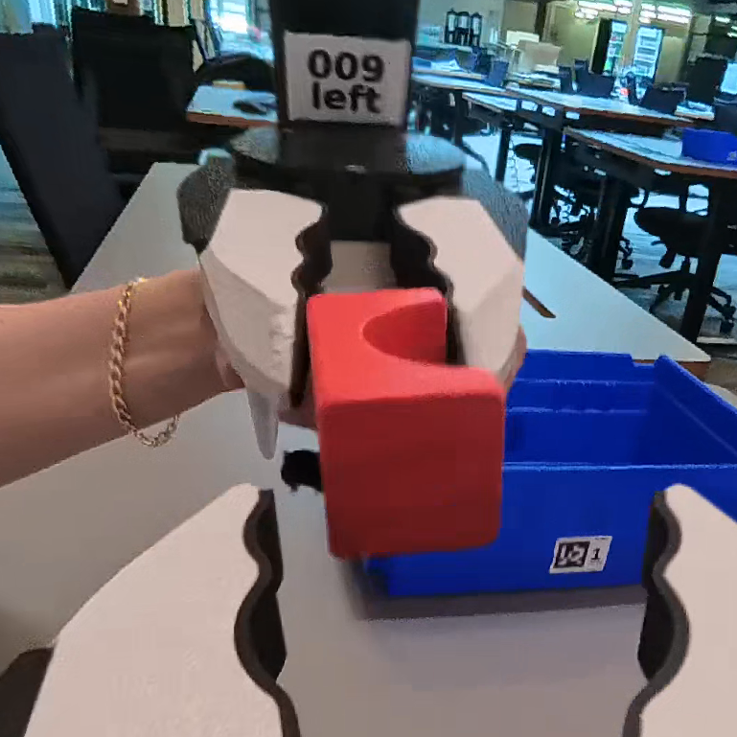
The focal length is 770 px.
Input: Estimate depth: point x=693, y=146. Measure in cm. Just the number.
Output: 356.6
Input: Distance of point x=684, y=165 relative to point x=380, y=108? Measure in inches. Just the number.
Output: 131.1
